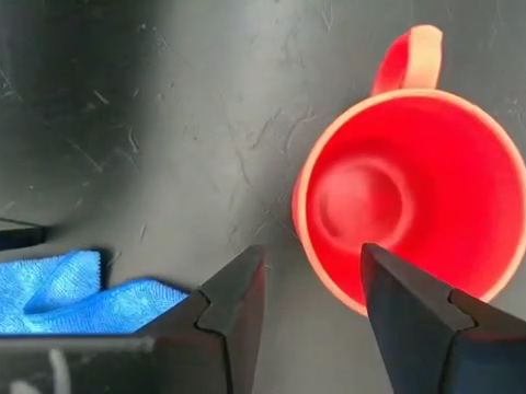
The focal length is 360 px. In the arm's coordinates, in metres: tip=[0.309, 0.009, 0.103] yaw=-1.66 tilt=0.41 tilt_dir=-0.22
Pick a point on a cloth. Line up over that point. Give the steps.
Cloth: pixel (27, 296)
Going straight down, the gripper lands at: (290, 241)
Error right in the picture ≈ -0.148 m
Error up in the picture ≈ -0.028 m
Picture right, in the arm's axes = (cos(yaw), sin(yaw)) = (cos(-1.66), sin(-1.66)) = (-0.089, -0.996)
Picture up, in the arm's axes = (-sin(yaw), cos(yaw)) = (0.996, -0.089)
Move = error right * picture right + error up * picture up = -0.148 * (-0.089, -0.996) + (-0.028) * (0.996, -0.089) = (-0.015, 0.150) m
New position = tip + move = (0.309, 0.009) + (-0.015, 0.150) = (0.294, 0.159) m
Length of the move = sqrt((-0.015)^2 + 0.150^2) = 0.151 m
Lined up before the move (within 0.02 m)? 0.151 >= 0.02, so no
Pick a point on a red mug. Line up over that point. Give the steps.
Red mug: pixel (412, 185)
Going straight down, the gripper lands at: (290, 241)
Error right in the picture ≈ 0.065 m
Error up in the picture ≈ 0.031 m
Picture right, in the arm's axes = (cos(yaw), sin(yaw)) = (cos(-1.66), sin(-1.66)) = (-0.089, -0.996)
Picture up, in the arm's axes = (-sin(yaw), cos(yaw)) = (0.996, -0.089)
Move = error right * picture right + error up * picture up = 0.065 * (-0.089, -0.996) + 0.031 * (0.996, -0.089) = (0.025, -0.067) m
New position = tip + move = (0.309, 0.009) + (0.025, -0.067) = (0.334, -0.058) m
Length of the move = sqrt(0.025^2 + (-0.067)^2) = 0.072 m
Lined up before the move (within 0.02 m)? 0.072 >= 0.02, so no
